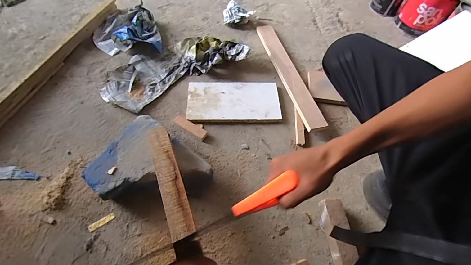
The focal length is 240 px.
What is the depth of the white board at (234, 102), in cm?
73.1
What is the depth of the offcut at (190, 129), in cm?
67.0
